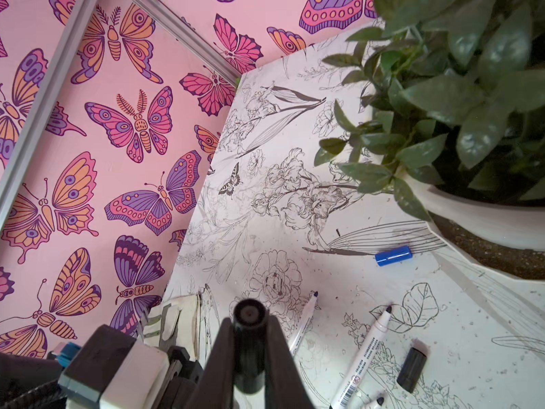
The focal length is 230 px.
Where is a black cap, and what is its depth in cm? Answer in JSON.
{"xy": [416, 358], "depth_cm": 21.4}
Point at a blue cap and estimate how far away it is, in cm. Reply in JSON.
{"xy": [398, 254], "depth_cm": 24.8}
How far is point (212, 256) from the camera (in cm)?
52.5
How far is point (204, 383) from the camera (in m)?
0.06
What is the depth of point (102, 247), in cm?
60.8
